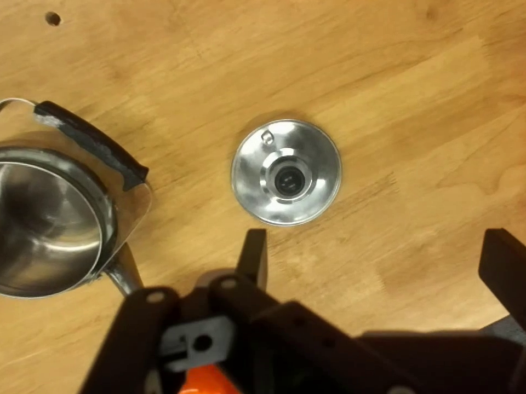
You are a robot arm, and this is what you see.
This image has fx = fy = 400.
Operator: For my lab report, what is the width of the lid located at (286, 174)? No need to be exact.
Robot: 0.10 m
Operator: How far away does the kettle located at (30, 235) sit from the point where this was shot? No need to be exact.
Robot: 0.33 m
